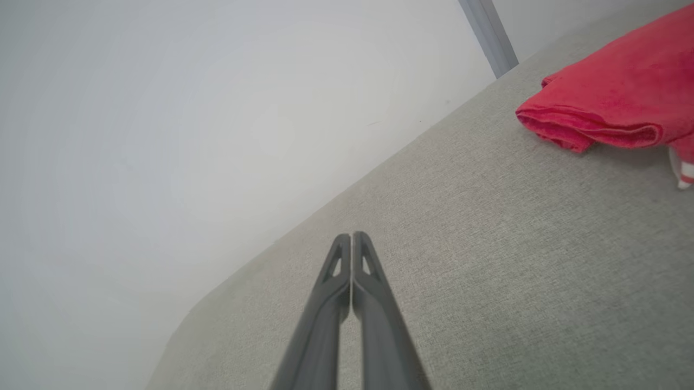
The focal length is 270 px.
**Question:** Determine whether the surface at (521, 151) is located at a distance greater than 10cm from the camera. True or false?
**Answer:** true

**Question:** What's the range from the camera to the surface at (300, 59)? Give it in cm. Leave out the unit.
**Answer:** 49.8

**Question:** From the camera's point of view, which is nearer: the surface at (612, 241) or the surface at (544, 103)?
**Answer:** surface at (612, 241)

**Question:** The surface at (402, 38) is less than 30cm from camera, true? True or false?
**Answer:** false

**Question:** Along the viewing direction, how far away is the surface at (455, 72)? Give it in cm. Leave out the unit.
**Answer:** 52.8

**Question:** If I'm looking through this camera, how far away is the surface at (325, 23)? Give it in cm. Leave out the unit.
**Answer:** 47.9

